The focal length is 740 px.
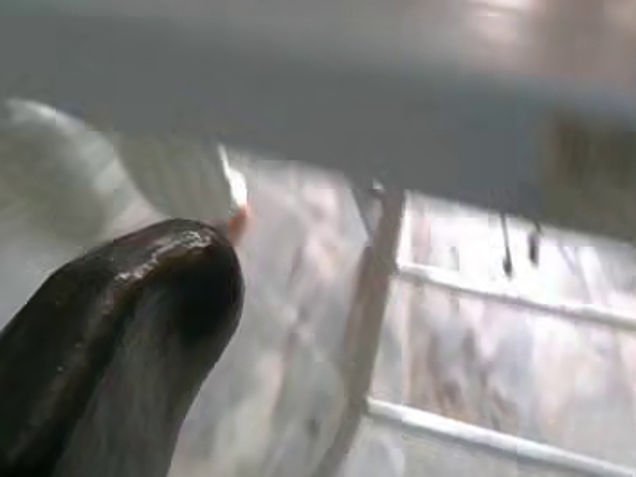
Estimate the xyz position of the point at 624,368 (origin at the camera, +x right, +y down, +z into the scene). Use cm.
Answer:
(41.6, 17.7, 95.7)

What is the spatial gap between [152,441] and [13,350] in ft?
0.066

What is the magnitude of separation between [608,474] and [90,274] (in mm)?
880

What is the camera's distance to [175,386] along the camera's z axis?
87 millimetres

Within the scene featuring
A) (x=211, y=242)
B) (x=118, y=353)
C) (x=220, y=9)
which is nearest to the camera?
(x=118, y=353)

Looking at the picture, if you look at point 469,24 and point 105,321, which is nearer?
point 105,321

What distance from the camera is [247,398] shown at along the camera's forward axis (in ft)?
3.085

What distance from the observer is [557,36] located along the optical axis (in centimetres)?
17.8

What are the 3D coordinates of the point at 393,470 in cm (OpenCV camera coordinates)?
(9.0, 27.2, 85.9)

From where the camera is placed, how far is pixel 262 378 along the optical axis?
0.958 meters

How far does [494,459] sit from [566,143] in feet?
2.498

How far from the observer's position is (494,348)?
3.232ft

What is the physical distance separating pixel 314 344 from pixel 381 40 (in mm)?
843

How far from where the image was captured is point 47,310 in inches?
2.84

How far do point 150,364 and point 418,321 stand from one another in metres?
0.957

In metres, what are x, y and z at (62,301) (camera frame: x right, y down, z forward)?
(-0.024, 0.006, 0.073)

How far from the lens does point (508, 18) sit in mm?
185

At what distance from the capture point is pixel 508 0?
19.3 cm

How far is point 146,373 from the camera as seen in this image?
78mm

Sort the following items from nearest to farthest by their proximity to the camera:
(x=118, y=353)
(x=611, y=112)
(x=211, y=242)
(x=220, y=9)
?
1. (x=118, y=353)
2. (x=211, y=242)
3. (x=611, y=112)
4. (x=220, y=9)

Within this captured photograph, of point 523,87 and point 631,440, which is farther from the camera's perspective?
point 631,440

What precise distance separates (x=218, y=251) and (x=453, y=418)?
857mm

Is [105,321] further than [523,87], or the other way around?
[523,87]
